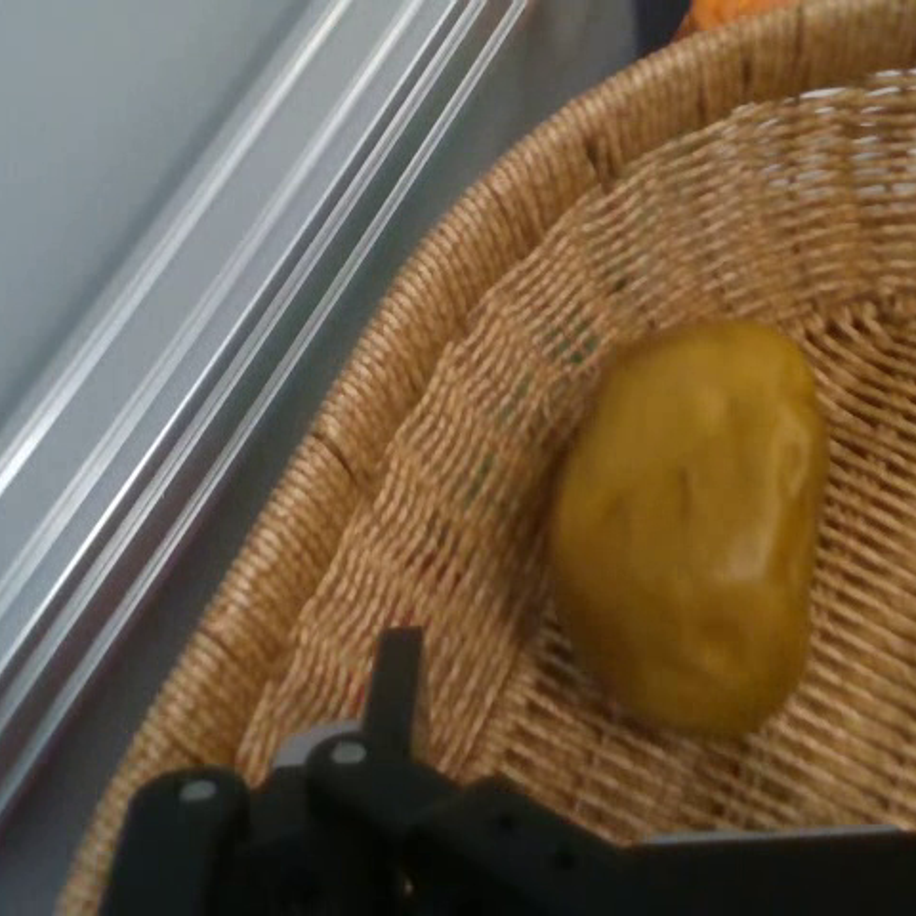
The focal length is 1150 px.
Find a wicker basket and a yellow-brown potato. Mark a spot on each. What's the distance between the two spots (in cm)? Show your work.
Wicker basket: pixel (428, 439), depth: about 26.6 cm
Yellow-brown potato: pixel (691, 527), depth: about 24.1 cm
Gap across the image: about 5.9 cm
Depth gap = 26.6 - 24.1 = 2.5 cm
Total distance = sqrt(gap across the image^2 + depth gap^2) = sqrt(5.9^2 + 2.5^2) = 6.4 cm
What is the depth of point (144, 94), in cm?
45.1
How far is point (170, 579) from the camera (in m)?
0.433
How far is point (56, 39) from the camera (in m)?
0.413
